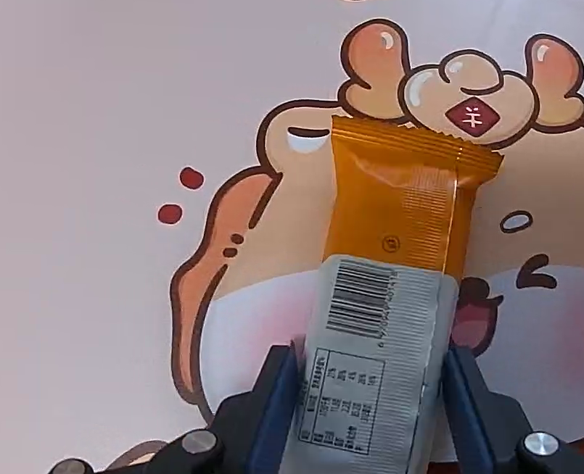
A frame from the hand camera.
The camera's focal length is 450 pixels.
which nearer the table at pixel (x=76, y=104) vs the bar at pixel (x=392, y=336)	The bar.
farther object (pixel (x=162, y=11) | pixel (x=278, y=100))	Pixel (x=162, y=11).
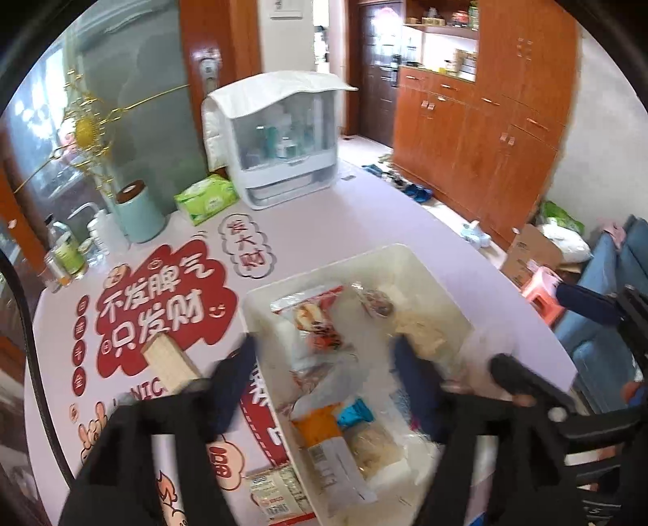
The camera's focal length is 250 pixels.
which nearer the wafer pack at pixel (x=170, y=360) vs the green tissue pack at pixel (x=207, y=200)	The wafer pack.
farther object (the white cabinet at pixel (x=280, y=138) | pixel (x=210, y=295))	The white cabinet at pixel (x=280, y=138).
